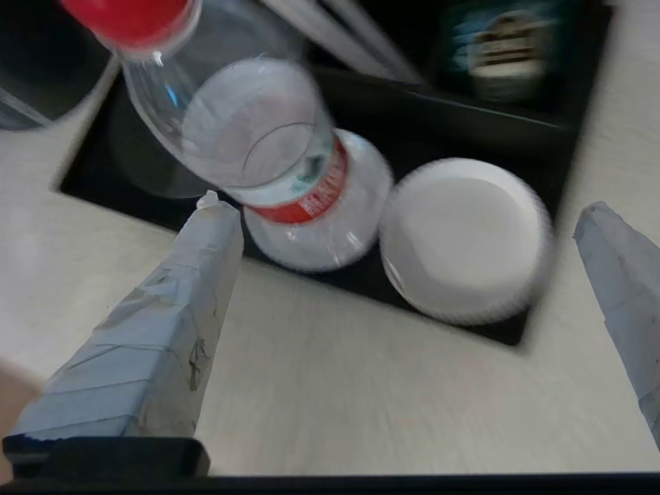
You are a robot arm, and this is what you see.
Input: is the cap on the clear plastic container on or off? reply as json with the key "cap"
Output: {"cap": "on"}
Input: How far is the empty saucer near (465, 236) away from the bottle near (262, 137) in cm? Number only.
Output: 12.7
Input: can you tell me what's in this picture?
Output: a slightly blurry view between two tape-wrapped gripper fingers of a black tray holding a clear bottle with a red cap, a round white item and a dark green packet.
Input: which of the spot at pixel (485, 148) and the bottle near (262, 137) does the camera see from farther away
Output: spot at pixel (485, 148)
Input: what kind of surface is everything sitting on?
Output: a pale, light-coloured tabletop
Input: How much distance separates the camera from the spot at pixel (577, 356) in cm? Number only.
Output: 22.5
